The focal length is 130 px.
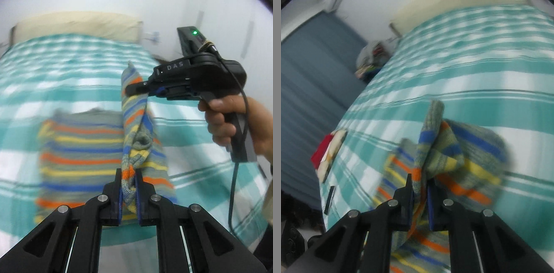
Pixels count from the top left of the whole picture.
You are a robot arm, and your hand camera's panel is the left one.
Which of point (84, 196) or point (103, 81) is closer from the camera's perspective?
point (84, 196)

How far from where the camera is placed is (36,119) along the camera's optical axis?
0.822 ft

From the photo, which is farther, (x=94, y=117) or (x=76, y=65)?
(x=76, y=65)

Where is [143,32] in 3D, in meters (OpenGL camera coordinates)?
(0.128, 1.451, -1.371)

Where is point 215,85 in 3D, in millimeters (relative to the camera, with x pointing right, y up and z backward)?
(108, 68, -141)

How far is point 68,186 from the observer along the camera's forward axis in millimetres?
176

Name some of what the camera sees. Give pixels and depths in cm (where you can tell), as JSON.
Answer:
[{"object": "striped knit garment", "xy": [83, 151], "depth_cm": 23.0}, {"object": "bedcover", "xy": [13, 101]}]

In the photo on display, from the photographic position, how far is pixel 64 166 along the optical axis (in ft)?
0.65

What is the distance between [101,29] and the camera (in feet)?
3.44

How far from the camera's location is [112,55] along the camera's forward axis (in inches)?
36.74

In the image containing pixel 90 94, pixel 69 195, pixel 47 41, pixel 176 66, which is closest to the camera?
pixel 176 66

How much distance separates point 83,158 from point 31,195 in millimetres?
121

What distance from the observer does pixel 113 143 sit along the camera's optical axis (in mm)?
265

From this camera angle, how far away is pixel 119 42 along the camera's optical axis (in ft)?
3.86

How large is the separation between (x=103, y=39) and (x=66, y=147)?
4.537 ft

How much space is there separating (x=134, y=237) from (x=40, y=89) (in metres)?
0.50

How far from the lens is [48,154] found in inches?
7.95

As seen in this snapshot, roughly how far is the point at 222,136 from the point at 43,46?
149.4cm
